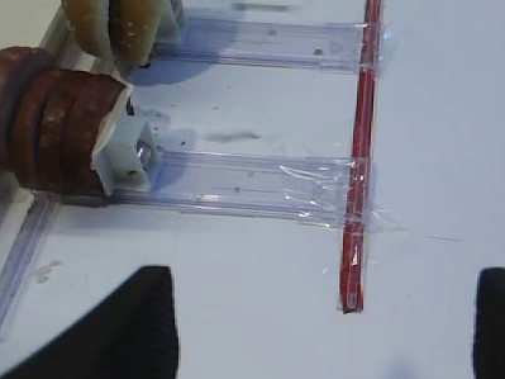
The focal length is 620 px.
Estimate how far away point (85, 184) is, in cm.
31.0
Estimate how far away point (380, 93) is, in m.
0.38
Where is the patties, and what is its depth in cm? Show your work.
Position in the image: (43, 122)
Opposite edges: (31, 189), (58, 68)
Apparent size = √((58 − 31)² + (189 − 68)²) = 124 px
Real size ≈ 6.1 cm
Distance = focal length × real size ÷ apparent size = 620 × 6.1 ÷ 124 = 30.5 cm
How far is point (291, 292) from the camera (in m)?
0.30
